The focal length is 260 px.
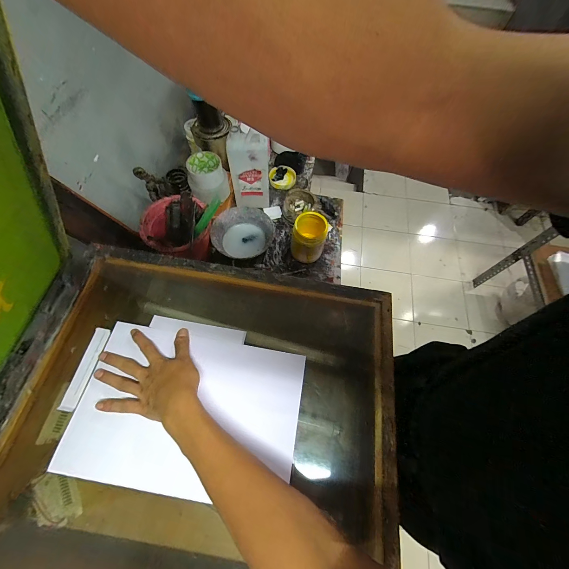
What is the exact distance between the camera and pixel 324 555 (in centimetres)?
22.7

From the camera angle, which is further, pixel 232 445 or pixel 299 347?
pixel 299 347

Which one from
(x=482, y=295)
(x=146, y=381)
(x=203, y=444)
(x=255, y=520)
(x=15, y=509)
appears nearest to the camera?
(x=255, y=520)

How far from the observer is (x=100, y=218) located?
0.564 meters

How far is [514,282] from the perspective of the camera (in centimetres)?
139.9

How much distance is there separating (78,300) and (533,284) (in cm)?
185.2

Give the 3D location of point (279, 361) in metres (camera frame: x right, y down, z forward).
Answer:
(-0.008, 0.128, 0.435)

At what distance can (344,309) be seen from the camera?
22.87 inches

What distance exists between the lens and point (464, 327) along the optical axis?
4.591ft

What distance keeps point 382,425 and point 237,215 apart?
565 mm

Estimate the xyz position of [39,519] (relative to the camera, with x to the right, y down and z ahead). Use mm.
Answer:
(-387, 370, 414)

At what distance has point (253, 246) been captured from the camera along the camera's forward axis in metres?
0.681

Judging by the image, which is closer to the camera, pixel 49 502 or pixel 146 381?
pixel 146 381

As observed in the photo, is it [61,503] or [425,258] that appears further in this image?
[425,258]

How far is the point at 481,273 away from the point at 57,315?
1853 mm

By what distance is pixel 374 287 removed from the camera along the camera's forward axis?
1.526 metres

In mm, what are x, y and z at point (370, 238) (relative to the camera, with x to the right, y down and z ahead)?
(509, -270, 1550)

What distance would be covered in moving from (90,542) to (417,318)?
1479 millimetres

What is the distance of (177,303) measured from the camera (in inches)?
24.17

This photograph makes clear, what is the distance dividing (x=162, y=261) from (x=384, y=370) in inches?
17.64

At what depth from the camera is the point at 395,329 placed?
1.404 m

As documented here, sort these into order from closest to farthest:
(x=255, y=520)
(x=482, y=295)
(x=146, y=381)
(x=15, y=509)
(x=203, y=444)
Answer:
(x=255, y=520), (x=203, y=444), (x=146, y=381), (x=15, y=509), (x=482, y=295)

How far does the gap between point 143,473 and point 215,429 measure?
15.2 centimetres
